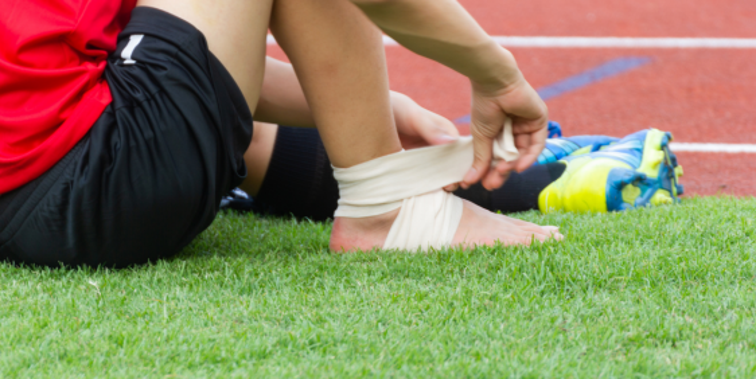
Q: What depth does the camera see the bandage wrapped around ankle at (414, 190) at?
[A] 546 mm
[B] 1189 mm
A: [B] 1189 mm
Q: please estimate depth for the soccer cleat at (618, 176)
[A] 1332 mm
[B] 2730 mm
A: [A] 1332 mm
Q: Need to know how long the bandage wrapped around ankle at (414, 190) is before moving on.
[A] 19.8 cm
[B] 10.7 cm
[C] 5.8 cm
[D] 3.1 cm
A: [A] 19.8 cm
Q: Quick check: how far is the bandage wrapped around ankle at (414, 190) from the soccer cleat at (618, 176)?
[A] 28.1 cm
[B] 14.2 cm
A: [A] 28.1 cm
